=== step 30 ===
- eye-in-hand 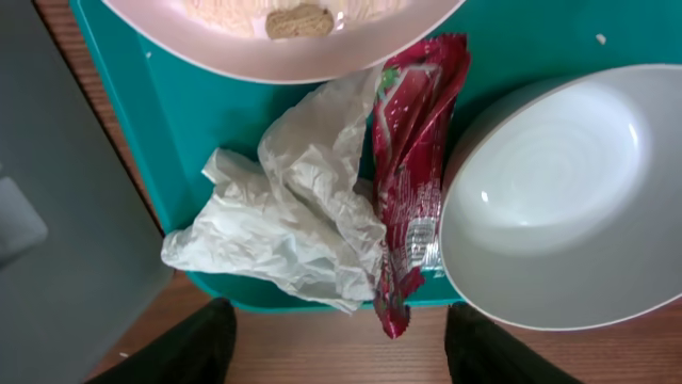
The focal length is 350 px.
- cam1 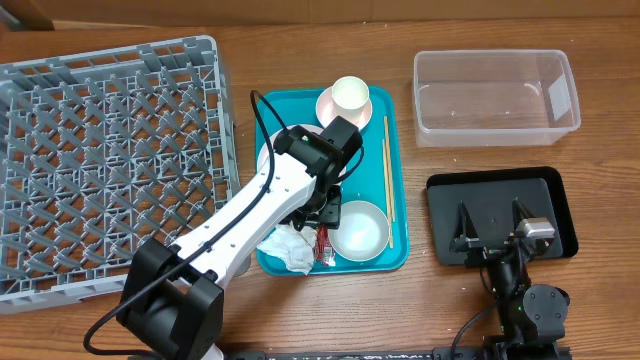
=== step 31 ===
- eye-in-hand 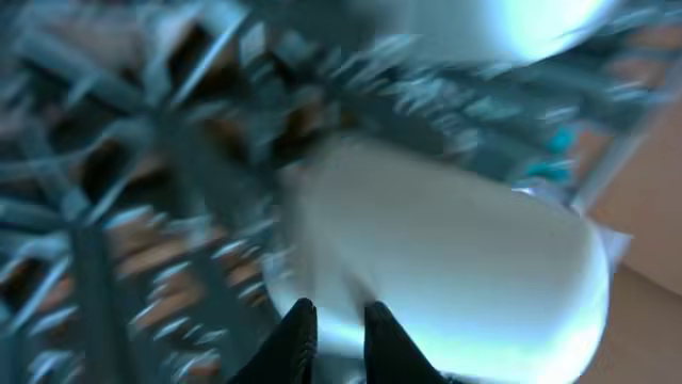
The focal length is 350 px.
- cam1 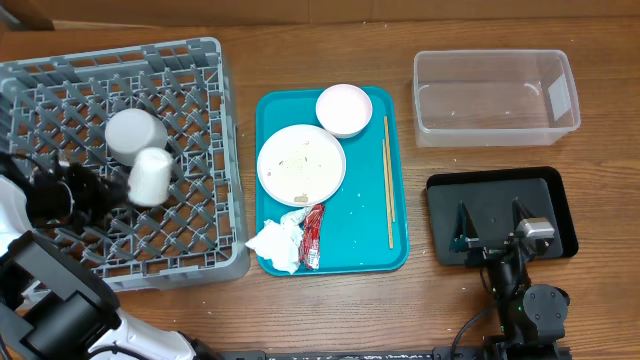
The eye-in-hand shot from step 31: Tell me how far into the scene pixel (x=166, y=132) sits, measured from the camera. Approximately 0.14 m
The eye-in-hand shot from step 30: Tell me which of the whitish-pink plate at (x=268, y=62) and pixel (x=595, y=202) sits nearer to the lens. The whitish-pink plate at (x=268, y=62)
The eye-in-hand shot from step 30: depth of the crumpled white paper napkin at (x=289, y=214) Approximately 0.16 m
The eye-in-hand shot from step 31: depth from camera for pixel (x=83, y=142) Approximately 0.12 m
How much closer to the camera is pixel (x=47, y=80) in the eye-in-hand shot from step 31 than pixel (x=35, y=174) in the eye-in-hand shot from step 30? 0.04 m
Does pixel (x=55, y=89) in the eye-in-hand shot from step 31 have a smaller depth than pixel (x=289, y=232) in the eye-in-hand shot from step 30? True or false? True
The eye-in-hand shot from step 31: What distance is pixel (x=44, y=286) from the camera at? Approximately 0.14 m
